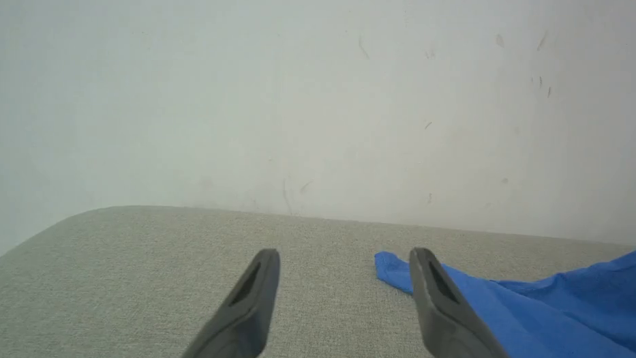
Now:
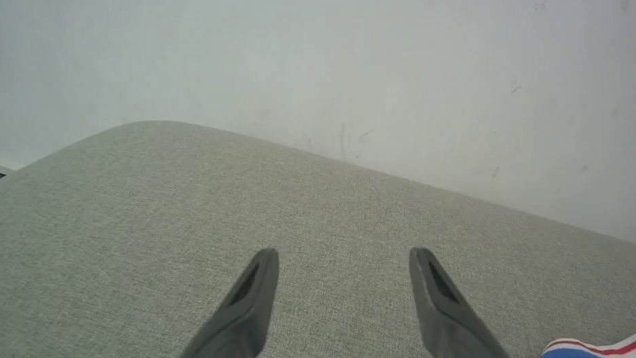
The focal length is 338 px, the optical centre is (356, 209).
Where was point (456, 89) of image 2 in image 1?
[378, 133]
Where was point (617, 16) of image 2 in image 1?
[496, 51]
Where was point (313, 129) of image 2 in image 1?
[256, 189]
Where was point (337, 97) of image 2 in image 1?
[273, 156]
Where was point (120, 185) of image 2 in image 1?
[66, 279]
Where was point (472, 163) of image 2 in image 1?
[408, 194]
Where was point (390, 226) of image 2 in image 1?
[331, 268]
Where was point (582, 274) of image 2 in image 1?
[510, 276]
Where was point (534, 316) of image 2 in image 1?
hidden
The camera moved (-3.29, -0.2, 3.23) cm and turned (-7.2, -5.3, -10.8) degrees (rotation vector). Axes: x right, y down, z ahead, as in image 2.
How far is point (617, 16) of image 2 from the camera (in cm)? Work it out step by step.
In image 1: (496, 51)
Lens distortion: too large to triangulate
Depth by eye ≈ 41.3 cm
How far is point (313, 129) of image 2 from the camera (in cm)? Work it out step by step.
In image 1: (256, 189)
Lens distortion: small
Without the rotation = (256, 189) rotated by (7.2, 5.3, 10.8) degrees = (297, 131)
Parallax in x = 297 - 313 = -16 px
Pixels from centre = 297 - 356 = -59 px
Depth = (focal length * move right - pixels from centre * move ahead) / parallax = (338 * (-3.29) - (-59) * 3.23) / (-16) = (-1112.02 - (-190.57)) / (-16) = -921.45 / (-16) = 57.6 cm
